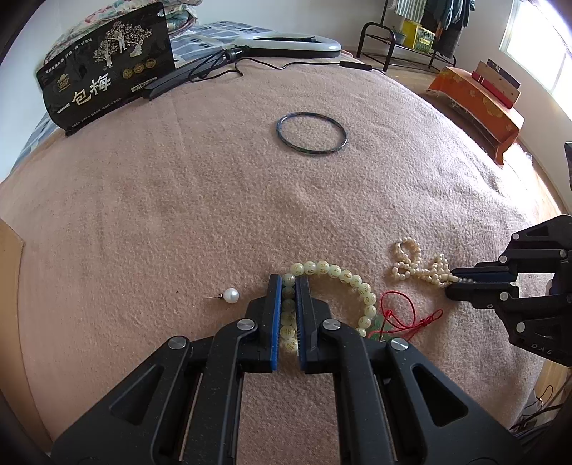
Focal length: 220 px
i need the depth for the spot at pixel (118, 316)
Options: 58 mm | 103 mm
103 mm
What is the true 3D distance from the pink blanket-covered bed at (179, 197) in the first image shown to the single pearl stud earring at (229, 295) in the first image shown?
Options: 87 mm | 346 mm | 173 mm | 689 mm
87 mm
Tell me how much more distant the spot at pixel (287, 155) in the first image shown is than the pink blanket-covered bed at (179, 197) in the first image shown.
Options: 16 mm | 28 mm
28 mm
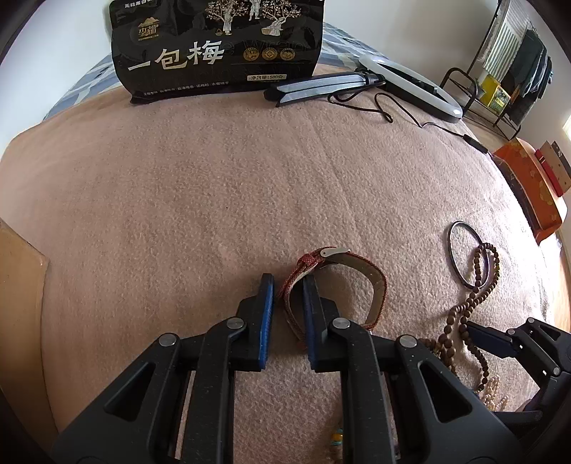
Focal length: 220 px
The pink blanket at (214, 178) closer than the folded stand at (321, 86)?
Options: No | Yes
Yes
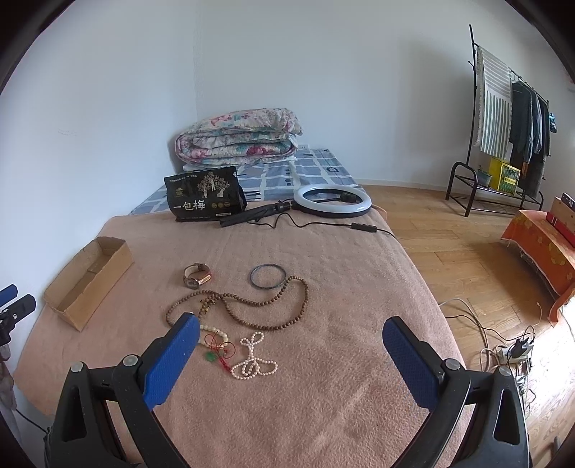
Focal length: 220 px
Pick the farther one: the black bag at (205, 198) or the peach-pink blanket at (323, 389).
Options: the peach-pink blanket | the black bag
the black bag
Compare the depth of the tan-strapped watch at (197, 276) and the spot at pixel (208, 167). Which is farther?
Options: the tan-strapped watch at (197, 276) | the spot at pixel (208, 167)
the spot at pixel (208, 167)
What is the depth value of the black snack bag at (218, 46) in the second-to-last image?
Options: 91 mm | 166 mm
166 mm
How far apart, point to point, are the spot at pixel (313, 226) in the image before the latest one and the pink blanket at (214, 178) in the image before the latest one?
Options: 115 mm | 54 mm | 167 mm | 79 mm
79 mm
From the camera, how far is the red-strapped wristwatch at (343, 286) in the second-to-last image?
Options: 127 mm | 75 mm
127 mm
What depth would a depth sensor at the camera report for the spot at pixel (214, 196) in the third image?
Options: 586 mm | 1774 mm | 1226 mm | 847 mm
586 mm
